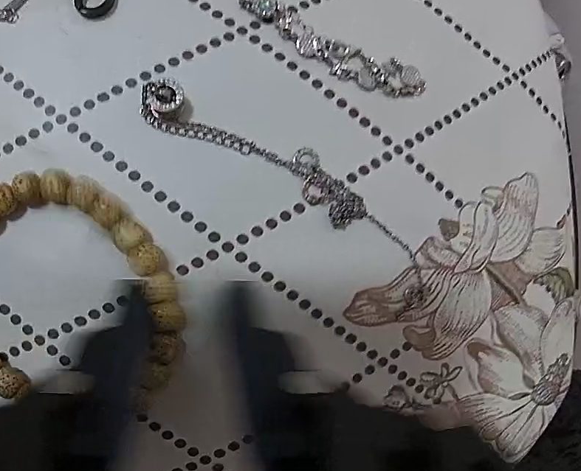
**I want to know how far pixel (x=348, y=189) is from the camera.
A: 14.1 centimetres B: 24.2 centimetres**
A

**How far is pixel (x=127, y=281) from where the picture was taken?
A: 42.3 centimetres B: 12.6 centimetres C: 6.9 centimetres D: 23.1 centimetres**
B

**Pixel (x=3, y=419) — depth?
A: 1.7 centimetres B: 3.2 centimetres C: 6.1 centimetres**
C

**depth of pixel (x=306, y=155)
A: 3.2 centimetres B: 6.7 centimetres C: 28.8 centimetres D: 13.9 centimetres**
D

